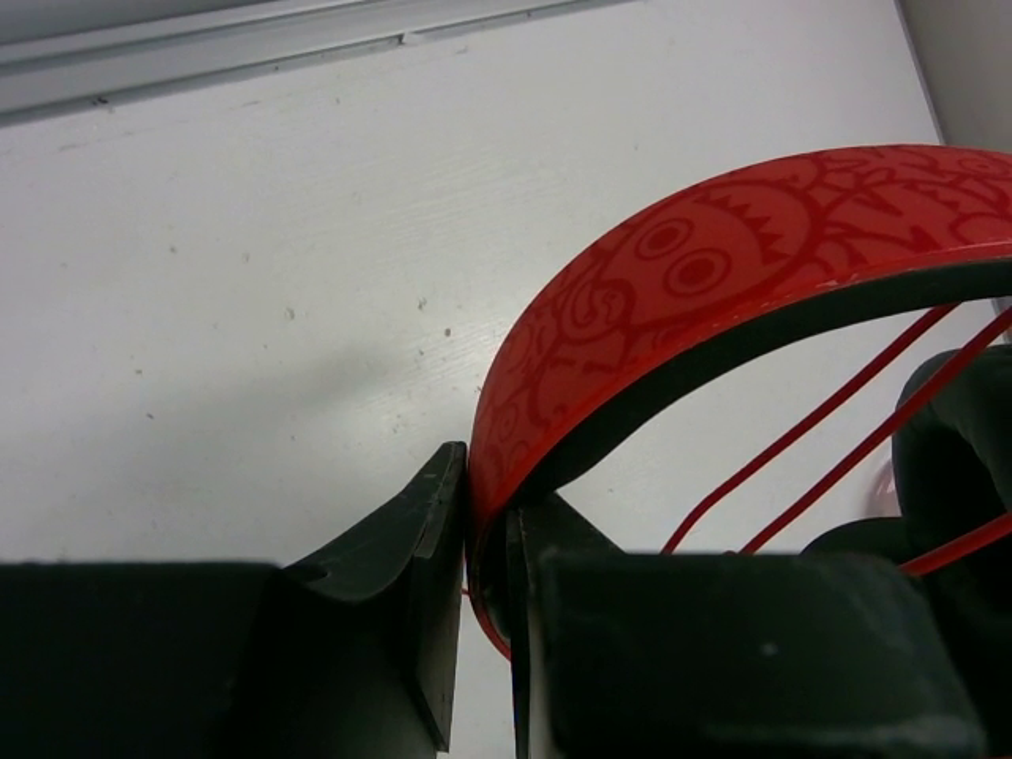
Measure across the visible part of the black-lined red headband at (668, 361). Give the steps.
Physical size: about 9.7 cm
Edges: (471, 502), (966, 150)
Apparent size = sqrt((966 - 471)^2 + (502 - 150)^2) = 607 px
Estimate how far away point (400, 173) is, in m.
0.44
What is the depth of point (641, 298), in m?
0.09
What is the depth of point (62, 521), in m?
0.36
